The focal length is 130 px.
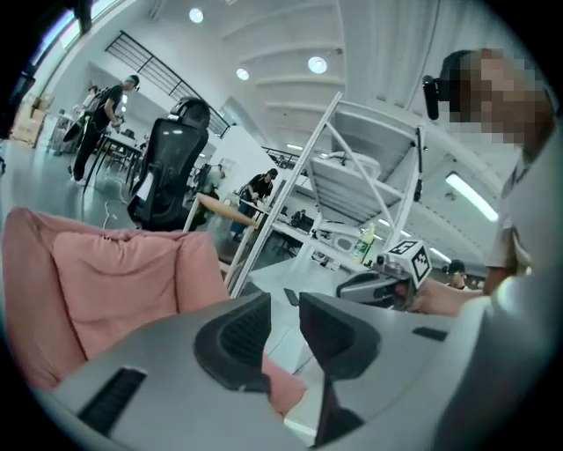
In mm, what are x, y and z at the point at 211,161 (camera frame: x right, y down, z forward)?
(-3003, -2706, 4979)

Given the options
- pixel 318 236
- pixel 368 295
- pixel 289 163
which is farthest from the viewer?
pixel 289 163

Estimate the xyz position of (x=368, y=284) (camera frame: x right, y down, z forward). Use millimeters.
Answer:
(149, 102, 195)

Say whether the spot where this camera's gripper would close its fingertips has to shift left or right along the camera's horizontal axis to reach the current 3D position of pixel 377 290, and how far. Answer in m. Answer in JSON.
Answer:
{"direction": "right", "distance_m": 0.155}

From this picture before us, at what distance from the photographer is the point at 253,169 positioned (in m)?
4.360

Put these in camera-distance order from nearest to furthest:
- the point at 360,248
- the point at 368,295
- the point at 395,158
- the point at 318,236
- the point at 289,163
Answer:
1. the point at 368,295
2. the point at 360,248
3. the point at 395,158
4. the point at 318,236
5. the point at 289,163

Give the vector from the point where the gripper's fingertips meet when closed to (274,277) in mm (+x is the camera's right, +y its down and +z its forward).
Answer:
(-66, 326, 819)

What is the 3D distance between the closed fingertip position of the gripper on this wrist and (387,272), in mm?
219

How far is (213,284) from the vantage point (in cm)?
41.8

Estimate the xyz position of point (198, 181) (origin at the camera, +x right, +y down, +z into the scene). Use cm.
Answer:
(-211.5, -109.2, 296.1)

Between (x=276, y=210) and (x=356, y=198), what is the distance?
0.645 metres

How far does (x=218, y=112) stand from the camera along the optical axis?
4566mm

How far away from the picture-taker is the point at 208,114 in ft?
1.925

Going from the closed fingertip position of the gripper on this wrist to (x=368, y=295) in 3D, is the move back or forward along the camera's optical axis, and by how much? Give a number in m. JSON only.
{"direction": "forward", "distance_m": 0.078}

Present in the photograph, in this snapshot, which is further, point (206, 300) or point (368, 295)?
point (206, 300)

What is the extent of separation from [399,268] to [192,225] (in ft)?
3.628

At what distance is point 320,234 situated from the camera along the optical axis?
1211mm

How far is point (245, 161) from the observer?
14.672 ft

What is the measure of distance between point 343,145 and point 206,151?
6.421 meters

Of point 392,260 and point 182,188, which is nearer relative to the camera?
point 392,260

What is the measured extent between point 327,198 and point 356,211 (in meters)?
0.310

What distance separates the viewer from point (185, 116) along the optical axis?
0.532 meters

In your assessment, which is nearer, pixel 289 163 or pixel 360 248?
pixel 360 248

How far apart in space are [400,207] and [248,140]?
18.080 ft

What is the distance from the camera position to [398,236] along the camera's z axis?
488 mm

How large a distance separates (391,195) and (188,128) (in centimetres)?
116.8

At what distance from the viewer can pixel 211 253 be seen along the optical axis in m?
0.466
